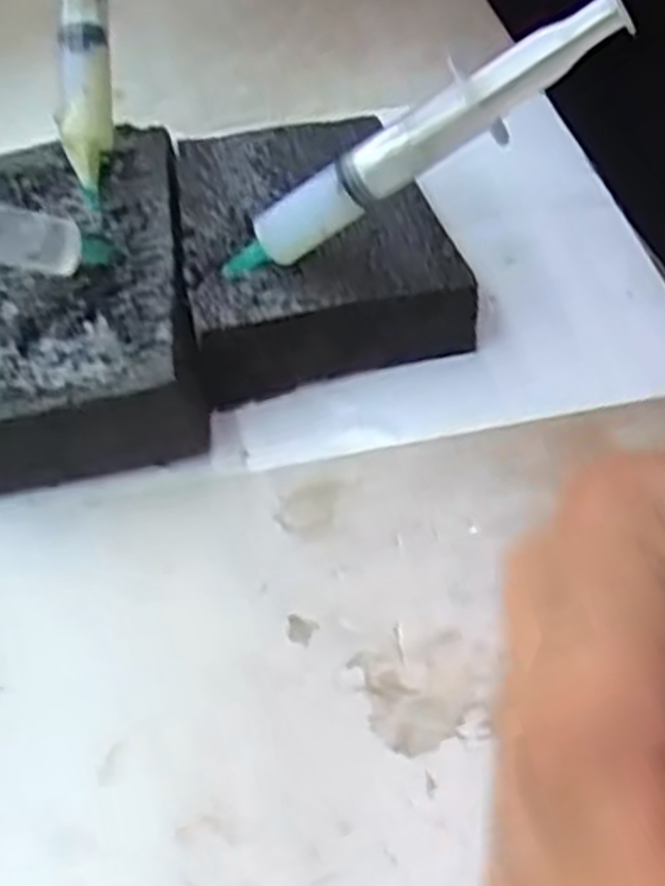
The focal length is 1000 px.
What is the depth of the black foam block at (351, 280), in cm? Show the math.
Endpoints: (192, 324), (471, 270)
Real span ≈ 9.7 cm
Span in pixels = sqrt((471 - 192)^2 + (324 - 270)^2) = 284 px
Depth = focal length * real span / span in pixels = 1000 * 9.7 / 284 = 34.2 cm
